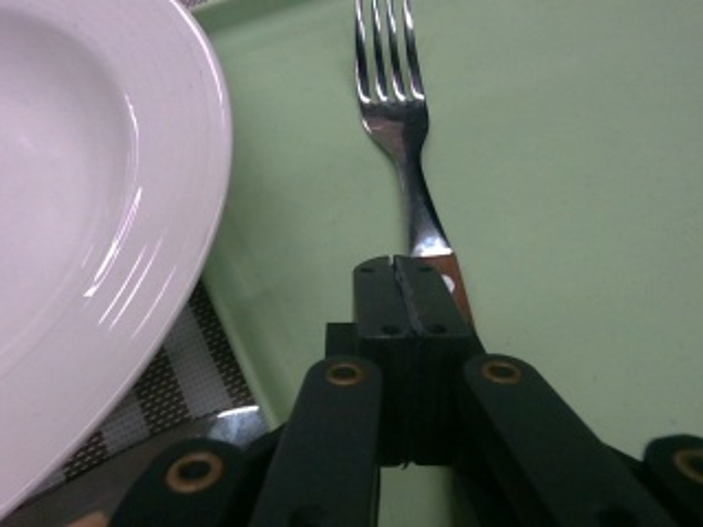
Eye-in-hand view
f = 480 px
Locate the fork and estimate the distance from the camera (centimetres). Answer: (398,121), 18.5 centimeters
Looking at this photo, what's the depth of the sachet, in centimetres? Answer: I can't see the sachet here.
